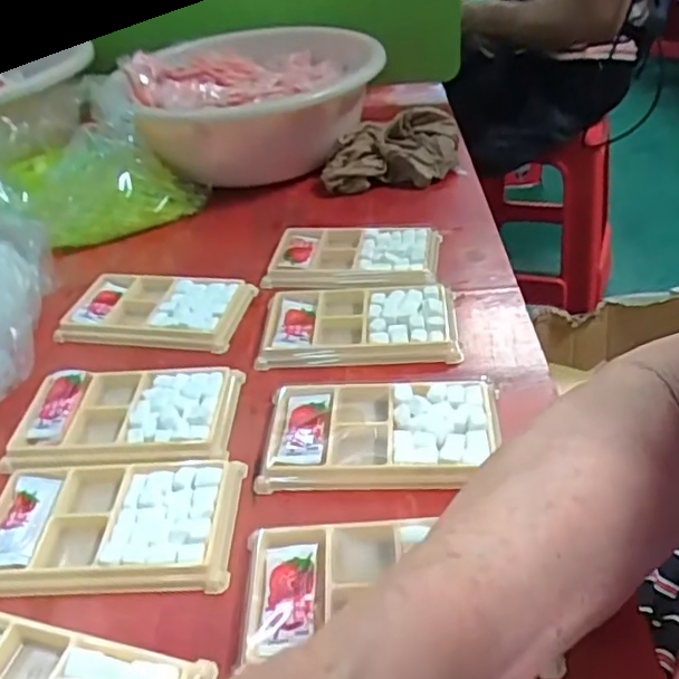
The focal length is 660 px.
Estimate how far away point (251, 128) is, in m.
0.634
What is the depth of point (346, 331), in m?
0.462
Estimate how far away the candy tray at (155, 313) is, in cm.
50.5
